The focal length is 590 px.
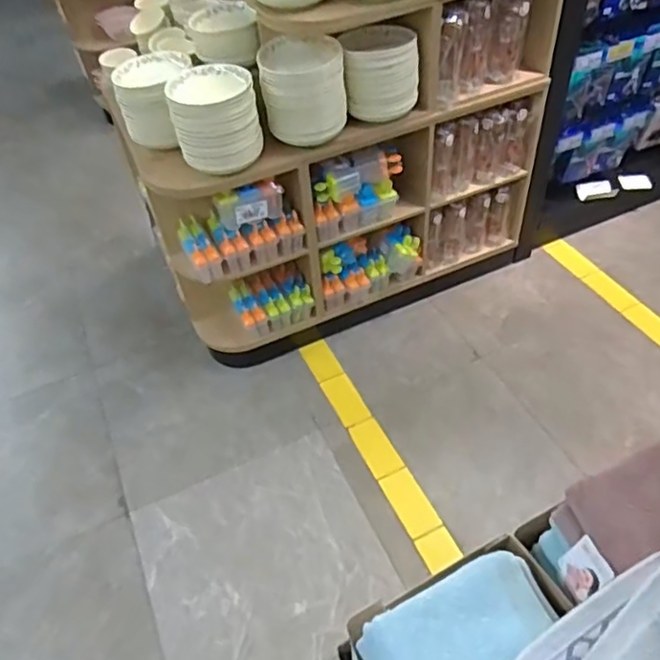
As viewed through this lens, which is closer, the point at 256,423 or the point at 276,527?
the point at 276,527

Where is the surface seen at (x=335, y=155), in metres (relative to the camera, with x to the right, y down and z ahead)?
(0.015, -0.503, 1.701)

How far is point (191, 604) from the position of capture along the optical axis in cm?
155.3

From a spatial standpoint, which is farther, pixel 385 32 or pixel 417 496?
pixel 417 496

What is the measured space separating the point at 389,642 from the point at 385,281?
5.495 feet

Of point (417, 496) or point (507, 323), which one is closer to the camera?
point (417, 496)

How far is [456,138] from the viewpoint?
5.994 feet

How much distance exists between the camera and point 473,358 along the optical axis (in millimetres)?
2081

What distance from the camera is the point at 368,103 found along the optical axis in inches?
64.14

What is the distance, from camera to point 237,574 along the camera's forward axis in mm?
1596

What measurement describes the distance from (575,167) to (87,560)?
217.1 centimetres

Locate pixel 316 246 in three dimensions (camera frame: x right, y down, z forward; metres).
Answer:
(-0.043, -0.261, 1.840)

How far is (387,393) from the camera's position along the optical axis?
2018 mm

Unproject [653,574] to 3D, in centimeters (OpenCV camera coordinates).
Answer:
(28.0, 21.2, 51.1)

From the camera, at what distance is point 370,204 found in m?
1.834

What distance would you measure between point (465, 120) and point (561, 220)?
2.880ft

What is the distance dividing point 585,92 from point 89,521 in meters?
2.108

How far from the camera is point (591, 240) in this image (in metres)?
2.476

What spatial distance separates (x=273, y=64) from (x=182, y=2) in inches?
24.50

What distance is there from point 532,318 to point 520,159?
547 mm

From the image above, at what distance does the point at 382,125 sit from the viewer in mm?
1687

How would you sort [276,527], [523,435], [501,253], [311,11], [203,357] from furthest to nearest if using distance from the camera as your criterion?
1. [501,253]
2. [203,357]
3. [523,435]
4. [276,527]
5. [311,11]

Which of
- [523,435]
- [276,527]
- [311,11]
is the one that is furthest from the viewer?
[523,435]
